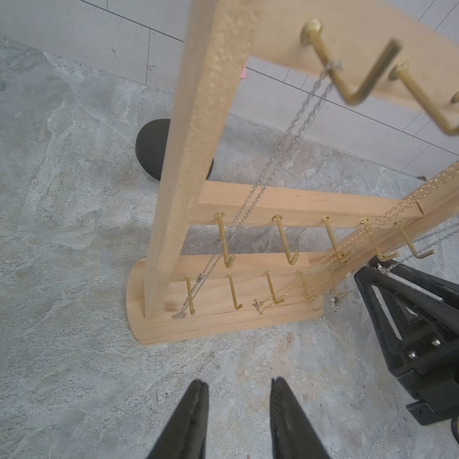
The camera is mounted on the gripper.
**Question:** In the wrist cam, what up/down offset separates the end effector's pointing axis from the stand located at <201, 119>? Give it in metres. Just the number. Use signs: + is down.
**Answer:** -0.083

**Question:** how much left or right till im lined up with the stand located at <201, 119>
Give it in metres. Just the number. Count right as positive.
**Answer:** -0.013

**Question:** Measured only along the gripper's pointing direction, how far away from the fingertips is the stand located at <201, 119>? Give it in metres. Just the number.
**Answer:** 0.029

